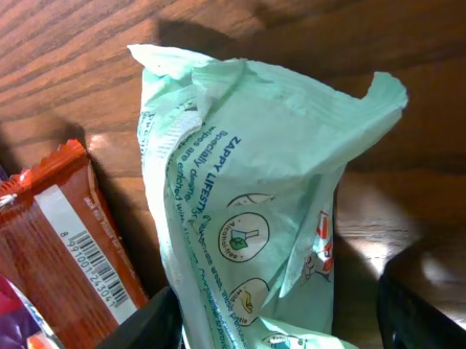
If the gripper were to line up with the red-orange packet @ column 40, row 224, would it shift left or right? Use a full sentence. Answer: For alignment with the red-orange packet @ column 40, row 224, the direction of travel is left.
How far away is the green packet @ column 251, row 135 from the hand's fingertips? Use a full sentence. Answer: The gap from the gripper tips to the green packet @ column 251, row 135 is around 2.0 in.
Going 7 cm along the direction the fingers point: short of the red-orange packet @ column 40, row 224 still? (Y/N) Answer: N
